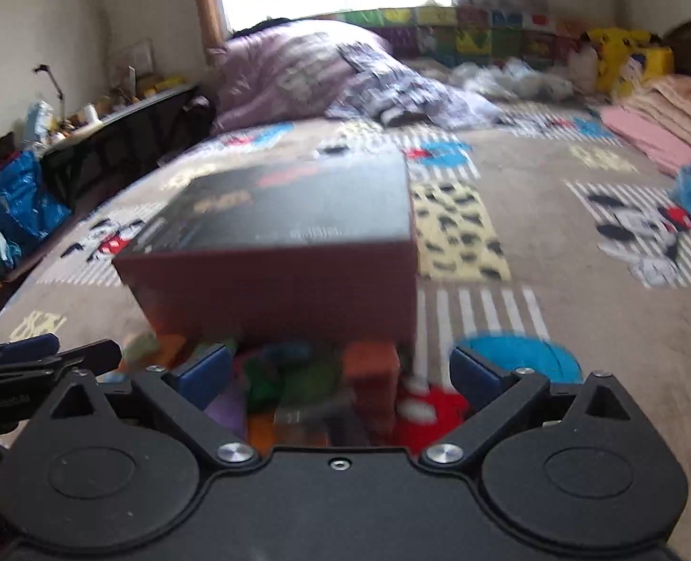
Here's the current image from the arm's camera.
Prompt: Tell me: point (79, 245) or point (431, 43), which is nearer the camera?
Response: point (79, 245)

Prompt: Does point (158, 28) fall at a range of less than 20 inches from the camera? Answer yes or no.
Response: no

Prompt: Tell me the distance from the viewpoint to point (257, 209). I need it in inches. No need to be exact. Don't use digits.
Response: twelve inches

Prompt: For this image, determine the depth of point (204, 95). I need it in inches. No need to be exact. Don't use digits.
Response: sixty-four inches

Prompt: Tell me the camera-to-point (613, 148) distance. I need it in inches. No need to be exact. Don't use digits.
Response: twenty-five inches

